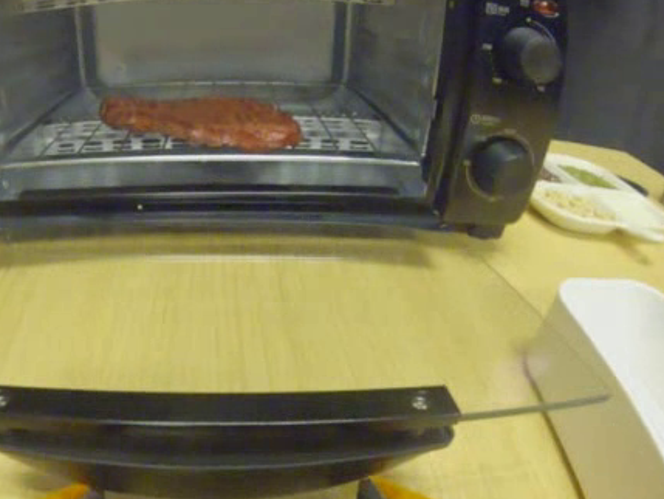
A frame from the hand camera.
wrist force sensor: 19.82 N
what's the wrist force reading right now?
19.82 N
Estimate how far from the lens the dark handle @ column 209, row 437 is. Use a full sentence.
From where the picture was taken, the dark handle @ column 209, row 437 is about 105 millimeters away.
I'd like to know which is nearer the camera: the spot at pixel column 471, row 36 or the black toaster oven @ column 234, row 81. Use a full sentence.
The spot at pixel column 471, row 36 and the black toaster oven @ column 234, row 81 differ in depth, and the closer of them is the spot at pixel column 471, row 36.
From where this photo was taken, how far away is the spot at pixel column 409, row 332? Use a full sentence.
From the lens, the spot at pixel column 409, row 332 is about 223 millimeters away.
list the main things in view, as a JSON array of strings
["black toaster oven", "open glass door with black handle", "reddish-brown piece of food", "wire rack", "two control knobs", "white container", "divided white dish with food"]
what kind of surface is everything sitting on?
A light wood-look tabletop.
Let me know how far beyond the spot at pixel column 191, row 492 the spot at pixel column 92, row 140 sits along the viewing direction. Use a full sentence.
Measured from the camera, the spot at pixel column 92, row 140 sits behind the spot at pixel column 191, row 492 by 161 millimeters.
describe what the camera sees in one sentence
A black toaster oven sits with its glass door open and a reddish-brown piece of what looks like meat on the rack, with a white container and a divided white dish of food off to the right.
